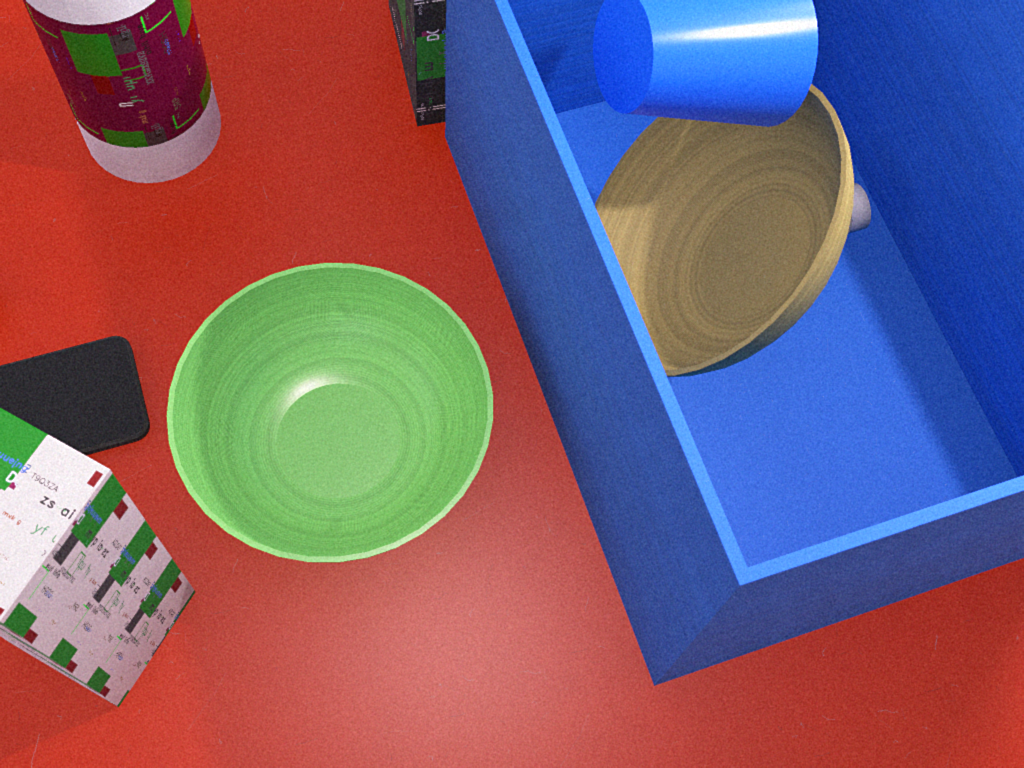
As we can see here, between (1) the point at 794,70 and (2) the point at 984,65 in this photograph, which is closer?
(1) the point at 794,70

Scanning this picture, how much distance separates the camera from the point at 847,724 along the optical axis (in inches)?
27.78

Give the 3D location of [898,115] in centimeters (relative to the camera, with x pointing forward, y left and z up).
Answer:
(78.0, -23.7, 16.5)

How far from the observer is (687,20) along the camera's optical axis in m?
0.605

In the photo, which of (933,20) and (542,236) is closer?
(542,236)

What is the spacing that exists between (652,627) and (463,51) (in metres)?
0.335

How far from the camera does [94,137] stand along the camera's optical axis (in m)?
0.786

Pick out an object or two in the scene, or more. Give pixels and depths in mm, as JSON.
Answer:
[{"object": "bowl", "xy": [729, 229], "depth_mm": 723}]

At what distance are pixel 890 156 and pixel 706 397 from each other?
195mm

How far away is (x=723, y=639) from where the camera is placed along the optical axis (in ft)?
2.076

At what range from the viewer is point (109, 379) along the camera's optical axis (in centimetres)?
75.5

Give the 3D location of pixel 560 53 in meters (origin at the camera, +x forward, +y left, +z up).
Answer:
(0.795, -0.030, 0.206)

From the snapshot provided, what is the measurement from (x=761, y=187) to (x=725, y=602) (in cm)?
27.6

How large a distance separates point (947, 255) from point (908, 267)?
0.050 m

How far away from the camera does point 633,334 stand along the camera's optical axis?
55.1 cm

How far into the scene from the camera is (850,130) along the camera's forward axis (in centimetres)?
84.3

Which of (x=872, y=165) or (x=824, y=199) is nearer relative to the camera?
(x=824, y=199)

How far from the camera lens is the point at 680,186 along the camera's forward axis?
741 mm
